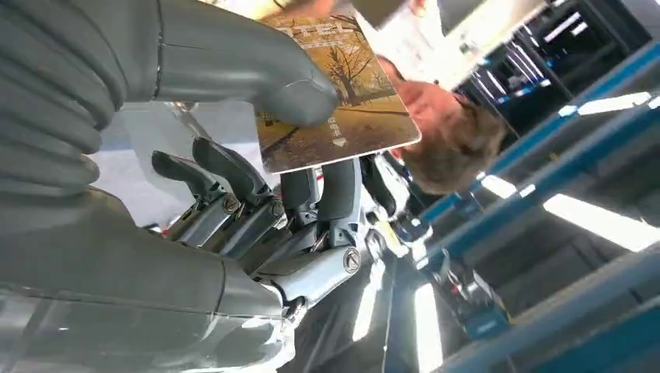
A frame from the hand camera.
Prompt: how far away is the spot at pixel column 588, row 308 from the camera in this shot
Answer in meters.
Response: 2.008 meters.

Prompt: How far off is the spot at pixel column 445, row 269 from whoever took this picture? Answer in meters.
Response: 2.164 meters.

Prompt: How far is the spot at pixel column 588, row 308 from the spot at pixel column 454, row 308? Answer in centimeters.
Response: 76.7 centimeters.

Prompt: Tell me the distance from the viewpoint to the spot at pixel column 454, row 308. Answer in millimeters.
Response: 2160 millimeters.

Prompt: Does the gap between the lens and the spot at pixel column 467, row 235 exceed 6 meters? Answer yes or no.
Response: No.

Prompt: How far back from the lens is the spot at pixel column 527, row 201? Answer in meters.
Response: 3.480 meters.

